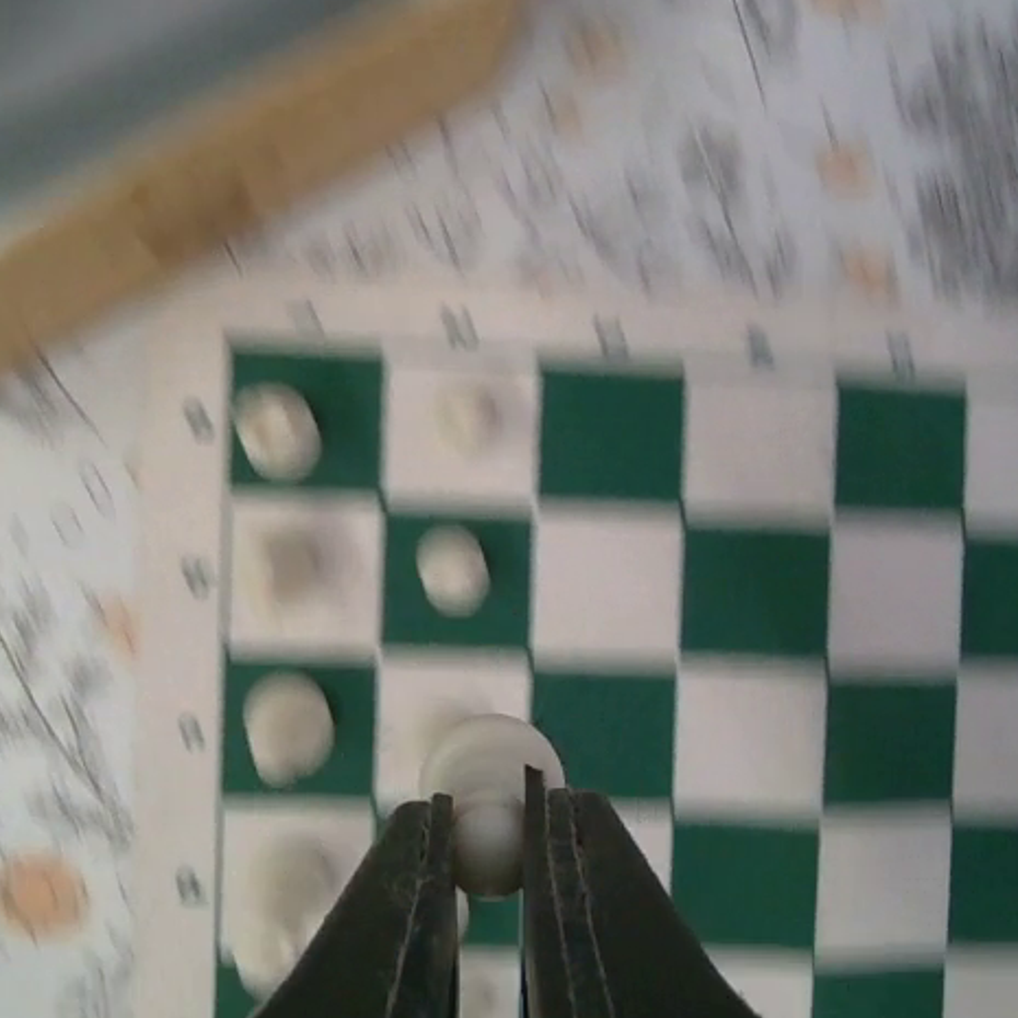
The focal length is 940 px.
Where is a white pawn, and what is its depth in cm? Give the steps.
Pixel: (285, 703)
Edges: (276, 676), (301, 778)
Size in the image = √((301 − 276)² + (778 − 676)²) = 105 px
True size ≈ 2.5 cm
Distance from the camera = focal length × true size / size in the image = 940 × 2.5 / 105 = 22.4 cm
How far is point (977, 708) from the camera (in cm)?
24.1
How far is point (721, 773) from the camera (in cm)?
23.6
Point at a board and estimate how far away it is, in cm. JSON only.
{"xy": [826, 519], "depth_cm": 23.7}
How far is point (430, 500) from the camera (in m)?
0.23
